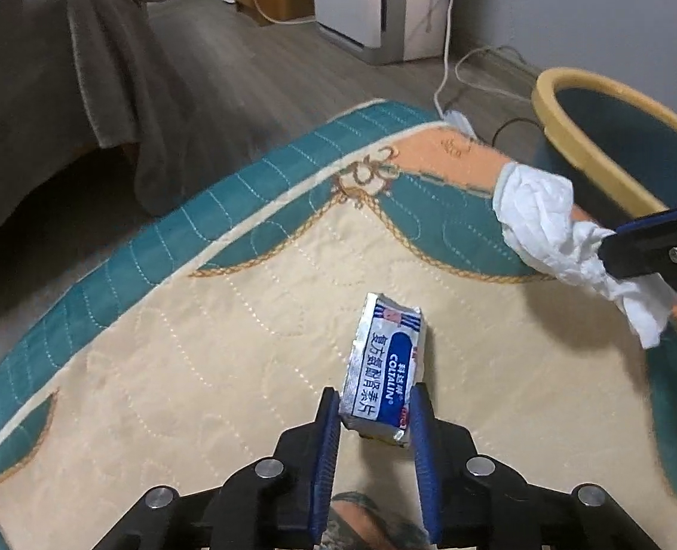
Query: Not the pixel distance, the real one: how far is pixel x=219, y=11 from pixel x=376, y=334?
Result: approx. 207.0 cm
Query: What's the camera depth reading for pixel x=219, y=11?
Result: approx. 149.2 cm
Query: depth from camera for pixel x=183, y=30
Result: approx. 133.0 cm
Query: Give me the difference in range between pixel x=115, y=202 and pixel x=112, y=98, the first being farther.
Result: approx. 20.1 cm
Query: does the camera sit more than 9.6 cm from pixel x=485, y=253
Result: yep
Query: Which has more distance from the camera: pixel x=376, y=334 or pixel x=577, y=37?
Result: pixel x=577, y=37
